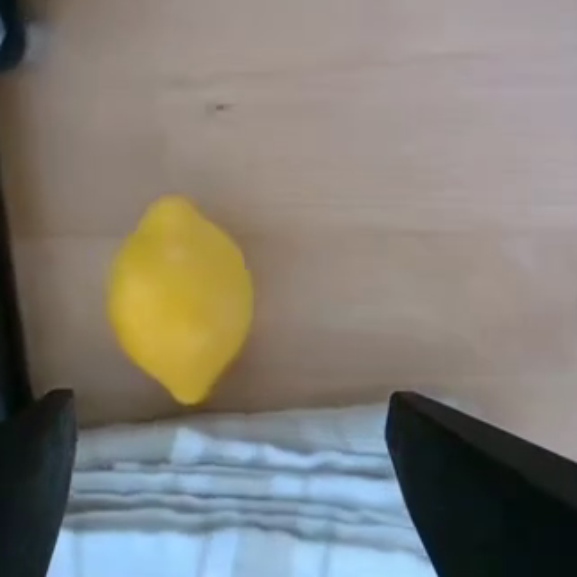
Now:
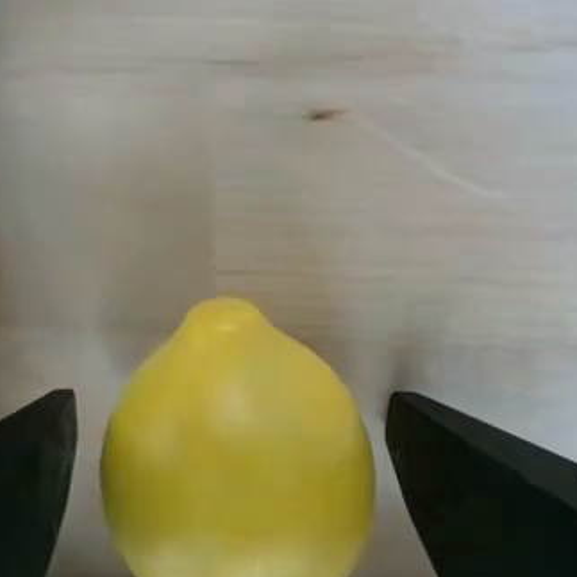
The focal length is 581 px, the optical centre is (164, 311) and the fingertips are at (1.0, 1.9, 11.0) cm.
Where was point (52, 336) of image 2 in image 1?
[76, 240]
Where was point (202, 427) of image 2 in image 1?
[158, 274]
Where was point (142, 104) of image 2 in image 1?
[123, 103]
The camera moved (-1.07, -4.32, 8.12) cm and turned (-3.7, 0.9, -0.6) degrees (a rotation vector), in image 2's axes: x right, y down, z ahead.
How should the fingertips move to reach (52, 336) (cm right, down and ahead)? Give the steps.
In image 1: (76, 240)
Lens distortion: small
Corrected for the turn = (76, 240) rotated by (3.7, -0.9, 0.6) degrees = (67, 200)
Shift in y = 200 − 336 = -136 px
Pixels from centre = 200 − 311 = -111 px
Depth = (focal length × move down − pixels from centre × move ahead) ÷ shift = (581 × (-4.32) − (-111) × 8.12) ÷ (-136) = (-2509.92 − (-901.32)) ÷ (-136) = -1608.6 ÷ (-136) = 11.8 cm
Right of the camera = (x − centre x) × depth ÷ focal length = (52 − 164) × 11.8 ÷ 581 = -2.3 cm
Down from the camera = (y − centre y) × depth ÷ focal length = (336 − 311) × 11.8 ÷ 581 = 0.5 cm
Offset = (right, down, depth) − fingertips = (-2.3, 0.5, 11.8) − (1.0, 1.9, 11.0) = (-3.3, -1.4, 0.8) cm
Between the fingers? maybe
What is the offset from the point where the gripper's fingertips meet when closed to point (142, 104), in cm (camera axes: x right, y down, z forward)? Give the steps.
In image 1: (123, 103)
Lens distortion: small
Corrected for the turn = (123, 103) rotated by (3.7, -0.9, 0.6) degrees = (115, 59)
Shift in y = 59 − 104 = -45 px
Pixels from centre = 59 − 311 = -252 px
Depth = (focal length × move down − pixels from centre × move ahead) ÷ shift = (581 × (-4.32) − (-252) × 8.12) ÷ (-45) = (-2509.92 − (-2046.24)) ÷ (-45) = -463.68 ÷ (-45) = 10.3 cm
Right of the camera = (x − centre x) × depth ÷ focal length = (142 − 164) × 10.3 ÷ 581 = -0.4 cm
Down from the camera = (y − centre y) × depth ÷ focal length = (104 − 311) × 10.3 ÷ 581 = -3.7 cm
Offset = (right, down, depth) − fingertips = (-0.4, -3.7, 10.3) − (1.0, 1.9, 11.0) = (-1.4, -5.6, -0.7) cm
Between the fingers? no
